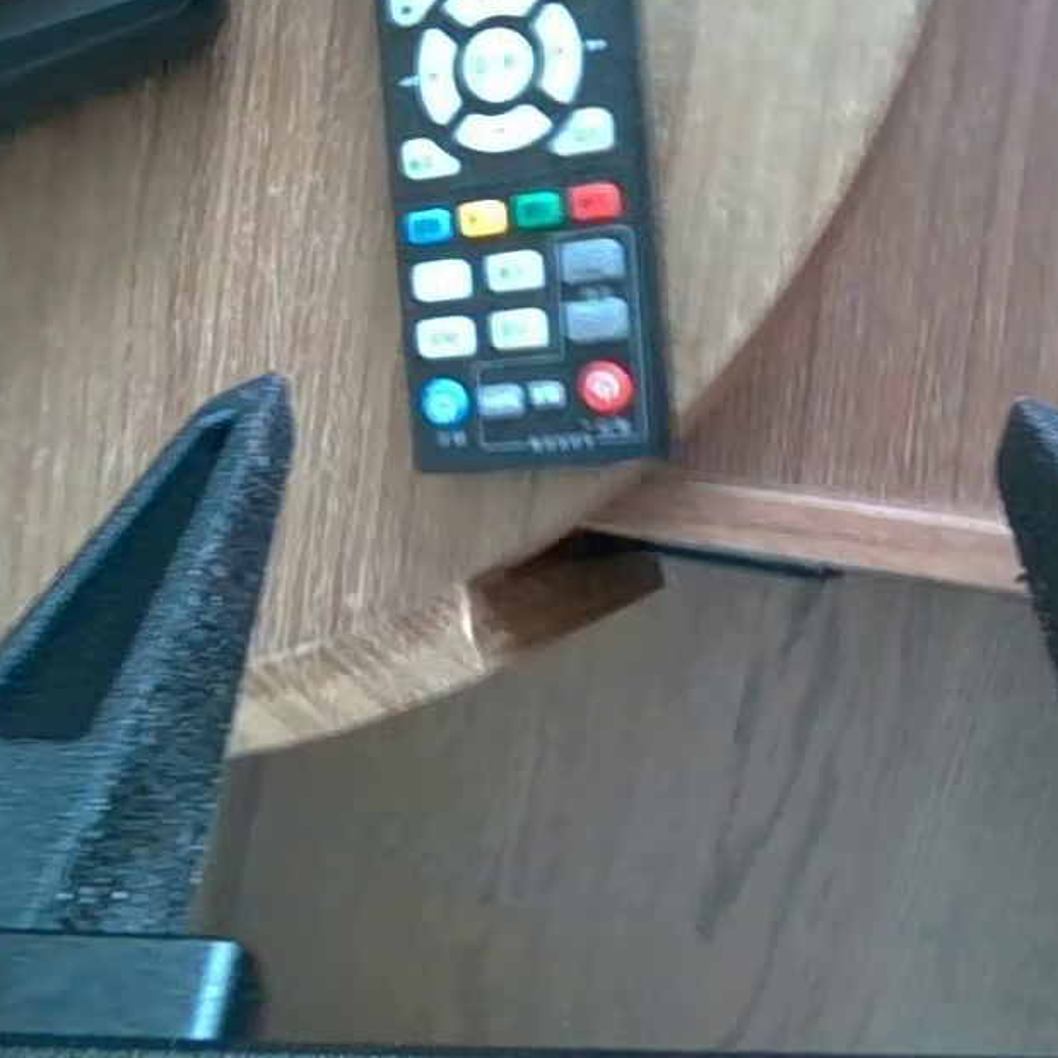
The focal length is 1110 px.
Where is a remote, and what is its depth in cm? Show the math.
Pixel: (510, 26)
Edges: (389, 152), (644, 133)
Span in pixels = √((644 − 389)² + (152 − 133)²) = 256 px
Actual span ≈ 4.8 cm
Depth = focal length × actual span / span in pixels = 1110 × 4.8 / 256 = 20.8 cm
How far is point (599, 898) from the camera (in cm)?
88.2
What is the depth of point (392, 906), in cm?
94.9
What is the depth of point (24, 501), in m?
0.247
